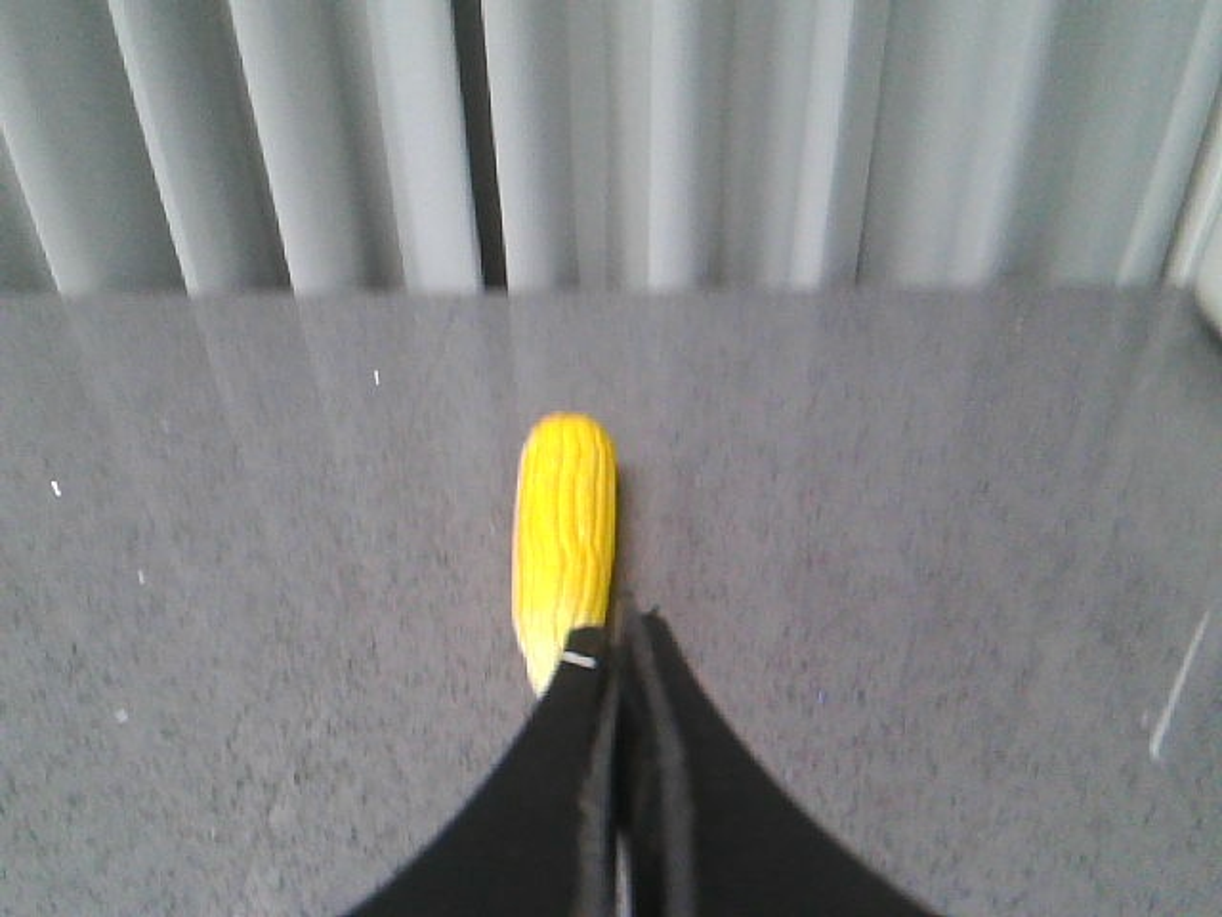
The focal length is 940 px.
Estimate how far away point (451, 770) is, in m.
0.379
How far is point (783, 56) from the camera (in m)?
0.662
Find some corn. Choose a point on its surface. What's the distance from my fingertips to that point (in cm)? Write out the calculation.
Where the fingertips would meet: pixel (629, 694), depth ≈ 11.7 cm
Corn: pixel (566, 472), depth ≈ 46.7 cm
Forward = object depth - fingertip depth = 46.7 - 11.7 = 35.0 cm
Right of the fingertips ≈ -2.2 cm
Down from the fingertips ≈ -1.4 cm
Total distance = √(forward² + right² + down²) = √(35.0² + (-2.2)² + (-1.4)²) = 35.1 cm
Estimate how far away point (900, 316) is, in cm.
69.6
